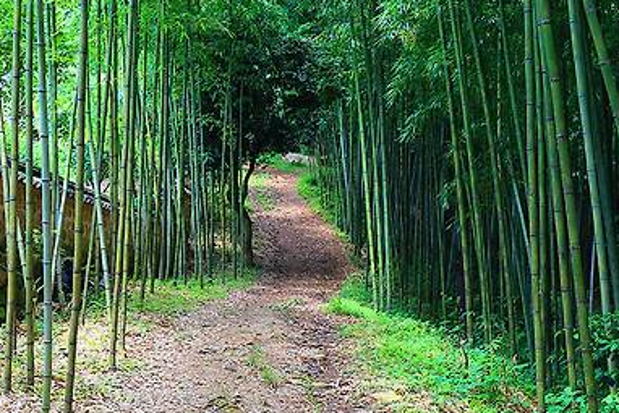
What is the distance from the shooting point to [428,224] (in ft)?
28.7

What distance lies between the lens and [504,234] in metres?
5.43

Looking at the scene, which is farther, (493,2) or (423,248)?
(423,248)

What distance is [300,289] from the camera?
1141 centimetres

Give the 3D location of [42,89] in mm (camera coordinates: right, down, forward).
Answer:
(-1297, -569, 3652)

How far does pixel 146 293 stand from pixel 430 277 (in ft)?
10.5

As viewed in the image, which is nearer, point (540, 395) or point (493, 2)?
point (540, 395)

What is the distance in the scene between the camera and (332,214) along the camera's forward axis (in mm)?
19947

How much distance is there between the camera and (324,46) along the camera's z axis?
9.19 metres

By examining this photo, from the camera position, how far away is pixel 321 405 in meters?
4.72

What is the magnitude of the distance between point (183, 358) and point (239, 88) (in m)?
6.73

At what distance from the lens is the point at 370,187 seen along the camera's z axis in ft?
30.9

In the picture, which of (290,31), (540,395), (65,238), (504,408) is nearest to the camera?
(540,395)

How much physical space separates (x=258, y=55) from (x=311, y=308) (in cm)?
438

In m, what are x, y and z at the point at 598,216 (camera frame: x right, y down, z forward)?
(1.26, 0.04, 3.48)

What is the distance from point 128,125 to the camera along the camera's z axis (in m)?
5.05

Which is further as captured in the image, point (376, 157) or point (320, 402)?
point (376, 157)

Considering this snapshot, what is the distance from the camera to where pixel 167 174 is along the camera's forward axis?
30.7ft

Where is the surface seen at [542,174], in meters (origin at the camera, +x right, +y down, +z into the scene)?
(1.09, -0.15, 3.72)

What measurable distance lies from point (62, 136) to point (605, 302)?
8.36 m

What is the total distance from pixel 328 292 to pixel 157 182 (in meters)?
3.53

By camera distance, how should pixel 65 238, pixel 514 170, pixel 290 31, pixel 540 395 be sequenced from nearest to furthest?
1. pixel 540 395
2. pixel 514 170
3. pixel 65 238
4. pixel 290 31

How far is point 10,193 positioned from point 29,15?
973 millimetres
